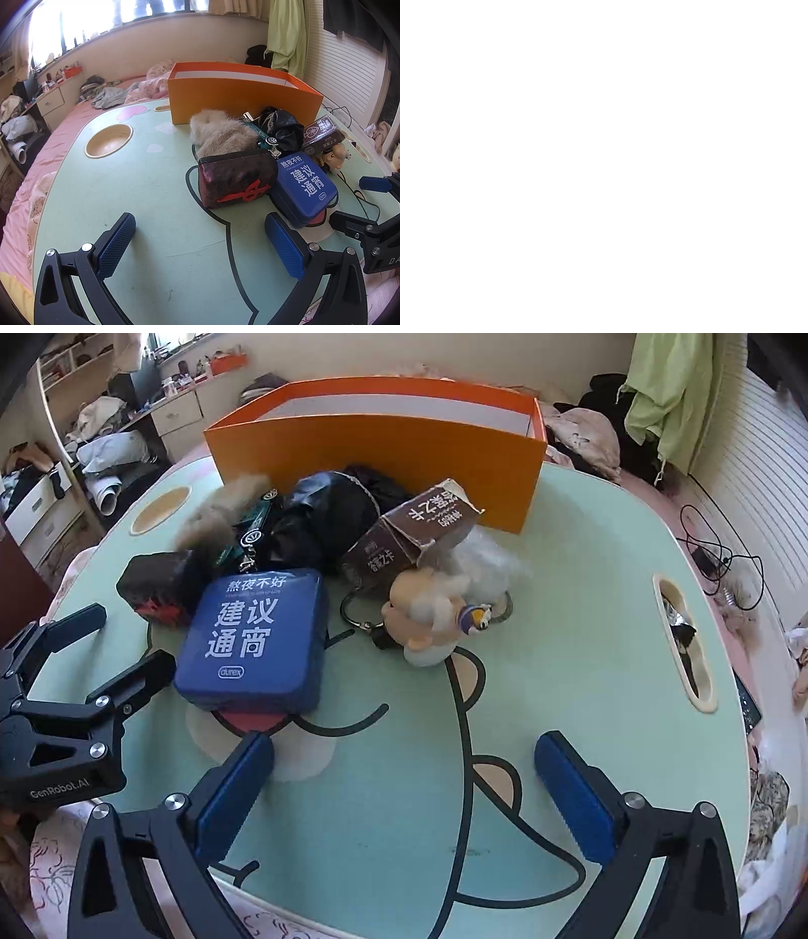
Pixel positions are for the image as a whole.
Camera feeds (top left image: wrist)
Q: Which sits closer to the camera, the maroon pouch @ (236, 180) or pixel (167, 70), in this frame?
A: The maroon pouch @ (236, 180)
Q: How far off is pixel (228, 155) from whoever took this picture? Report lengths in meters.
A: 0.107 meters
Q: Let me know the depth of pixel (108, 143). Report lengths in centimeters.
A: 19.3 centimeters
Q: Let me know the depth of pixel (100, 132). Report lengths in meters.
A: 0.207 meters
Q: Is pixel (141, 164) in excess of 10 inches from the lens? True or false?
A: False
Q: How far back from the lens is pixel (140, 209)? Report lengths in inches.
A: 4.7 inches
